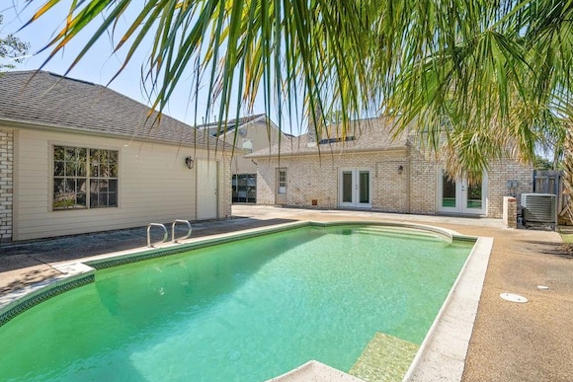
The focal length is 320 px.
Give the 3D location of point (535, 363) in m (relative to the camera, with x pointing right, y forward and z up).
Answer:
(2.04, 2.59, -1.41)

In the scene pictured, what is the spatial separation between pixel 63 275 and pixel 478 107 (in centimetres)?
609

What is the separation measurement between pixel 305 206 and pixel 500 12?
15.9 metres

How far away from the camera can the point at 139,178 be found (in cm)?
1029

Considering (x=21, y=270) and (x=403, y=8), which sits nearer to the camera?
(x=403, y=8)

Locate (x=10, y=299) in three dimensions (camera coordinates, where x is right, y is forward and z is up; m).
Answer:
(-3.53, 4.17, -1.39)

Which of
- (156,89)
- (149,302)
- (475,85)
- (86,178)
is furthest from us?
(86,178)

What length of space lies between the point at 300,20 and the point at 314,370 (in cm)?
256

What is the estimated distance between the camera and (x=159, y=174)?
10902 millimetres

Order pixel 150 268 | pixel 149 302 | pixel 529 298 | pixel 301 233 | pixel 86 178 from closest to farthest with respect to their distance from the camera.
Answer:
pixel 529 298 → pixel 149 302 → pixel 150 268 → pixel 86 178 → pixel 301 233

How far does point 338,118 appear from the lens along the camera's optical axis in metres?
1.90

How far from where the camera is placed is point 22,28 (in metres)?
0.79

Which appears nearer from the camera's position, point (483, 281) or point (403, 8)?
point (403, 8)

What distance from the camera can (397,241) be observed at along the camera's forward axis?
977 centimetres

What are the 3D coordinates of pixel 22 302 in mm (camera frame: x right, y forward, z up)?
(-3488, 4306, -1472)

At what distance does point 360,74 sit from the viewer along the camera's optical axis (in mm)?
1329

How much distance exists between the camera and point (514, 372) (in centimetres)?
247

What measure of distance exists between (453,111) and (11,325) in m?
5.57

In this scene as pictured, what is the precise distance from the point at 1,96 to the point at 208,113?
1065 cm

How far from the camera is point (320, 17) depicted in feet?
4.93

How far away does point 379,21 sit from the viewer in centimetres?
172

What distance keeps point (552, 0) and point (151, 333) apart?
5.20 metres

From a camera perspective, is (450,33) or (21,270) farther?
(21,270)
